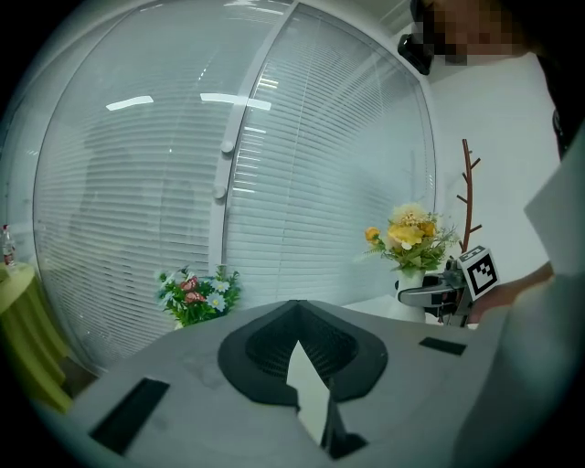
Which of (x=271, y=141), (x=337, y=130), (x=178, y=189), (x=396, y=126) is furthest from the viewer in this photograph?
(x=396, y=126)

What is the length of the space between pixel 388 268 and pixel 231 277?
582 mm

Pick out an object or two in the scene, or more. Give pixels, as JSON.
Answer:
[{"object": "thin brown branching stand", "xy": [469, 183]}]

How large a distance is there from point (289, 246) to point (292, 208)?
0.310ft

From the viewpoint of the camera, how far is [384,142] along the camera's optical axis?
0.409 metres

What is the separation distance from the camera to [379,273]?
48.9 centimetres

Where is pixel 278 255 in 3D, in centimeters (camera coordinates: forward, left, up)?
(34.1, 3.8, -5.7)

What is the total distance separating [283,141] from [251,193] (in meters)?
0.153

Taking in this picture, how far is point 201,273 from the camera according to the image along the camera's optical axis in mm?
284

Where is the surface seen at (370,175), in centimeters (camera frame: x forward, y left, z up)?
(40.1, -25.4, 19.1)

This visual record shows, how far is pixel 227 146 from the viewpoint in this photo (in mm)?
261

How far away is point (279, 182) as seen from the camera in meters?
0.315

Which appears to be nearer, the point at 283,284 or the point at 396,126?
the point at 283,284

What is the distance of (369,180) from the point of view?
1.320ft

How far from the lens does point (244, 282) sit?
1.064 feet

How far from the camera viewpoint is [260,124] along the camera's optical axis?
27.7 centimetres

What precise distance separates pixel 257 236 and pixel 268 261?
0.230 ft

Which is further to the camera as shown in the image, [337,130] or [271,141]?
[337,130]
